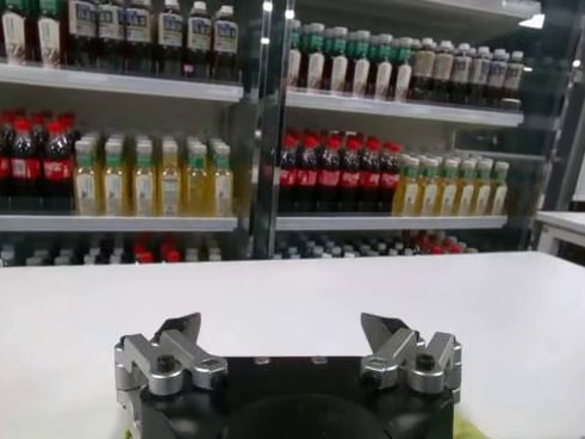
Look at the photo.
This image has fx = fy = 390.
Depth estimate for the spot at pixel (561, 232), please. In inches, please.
48.7 in.
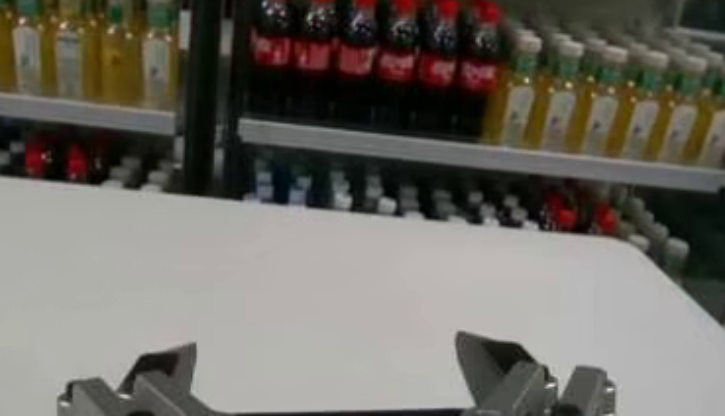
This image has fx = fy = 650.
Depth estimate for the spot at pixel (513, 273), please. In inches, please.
22.3 in.
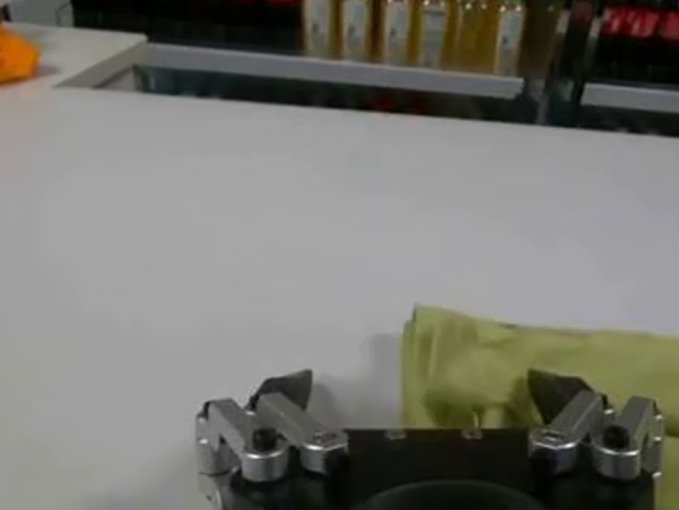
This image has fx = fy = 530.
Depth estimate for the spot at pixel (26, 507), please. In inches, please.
7.6 in.
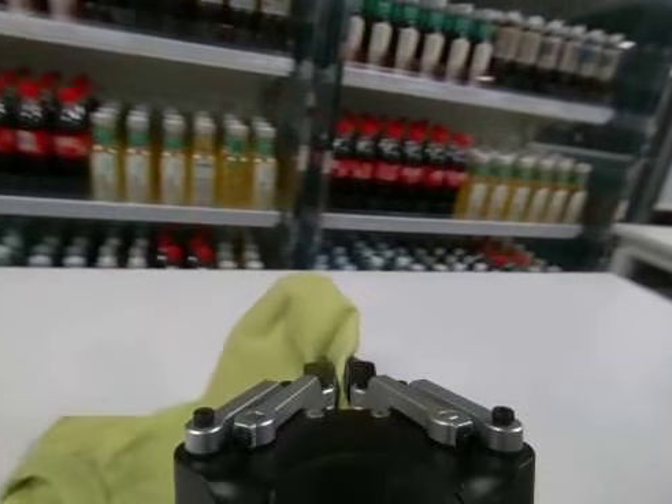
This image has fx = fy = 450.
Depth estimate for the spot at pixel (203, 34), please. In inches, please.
38.5 in.
